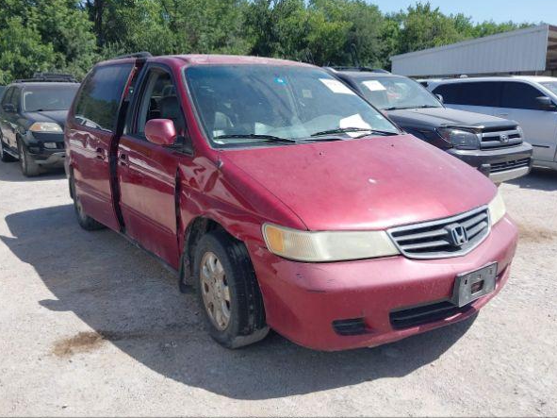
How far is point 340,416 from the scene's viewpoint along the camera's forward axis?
272cm

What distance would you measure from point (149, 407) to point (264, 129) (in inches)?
75.5

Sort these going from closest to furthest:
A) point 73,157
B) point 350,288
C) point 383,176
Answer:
point 350,288
point 383,176
point 73,157

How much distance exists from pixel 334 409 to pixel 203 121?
201 cm

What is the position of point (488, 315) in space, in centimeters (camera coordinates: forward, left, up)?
(381, -148, -75)

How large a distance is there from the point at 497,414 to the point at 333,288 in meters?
1.04

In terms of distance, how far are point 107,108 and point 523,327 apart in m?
3.94

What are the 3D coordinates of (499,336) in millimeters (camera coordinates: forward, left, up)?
(3511, -1433, -823)

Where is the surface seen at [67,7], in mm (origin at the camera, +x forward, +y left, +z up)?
(32007, 12478, 11923)

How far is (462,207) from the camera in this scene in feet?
10.3

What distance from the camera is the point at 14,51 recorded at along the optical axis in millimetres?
27119

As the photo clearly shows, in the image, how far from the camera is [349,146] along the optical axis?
3.67 m

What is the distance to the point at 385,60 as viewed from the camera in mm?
49322

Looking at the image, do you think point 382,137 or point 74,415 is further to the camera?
point 382,137

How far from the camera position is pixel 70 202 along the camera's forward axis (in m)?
7.87

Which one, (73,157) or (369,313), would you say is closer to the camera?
(369,313)

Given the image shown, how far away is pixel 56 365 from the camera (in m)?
3.29

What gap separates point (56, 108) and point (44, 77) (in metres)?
2.87

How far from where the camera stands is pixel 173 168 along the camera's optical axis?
12.3ft

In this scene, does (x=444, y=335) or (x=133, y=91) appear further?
(x=133, y=91)

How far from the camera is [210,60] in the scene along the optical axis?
425 cm

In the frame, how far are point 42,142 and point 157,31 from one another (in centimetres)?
2784

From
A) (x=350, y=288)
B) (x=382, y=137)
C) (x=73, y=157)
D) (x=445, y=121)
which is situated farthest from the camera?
(x=445, y=121)
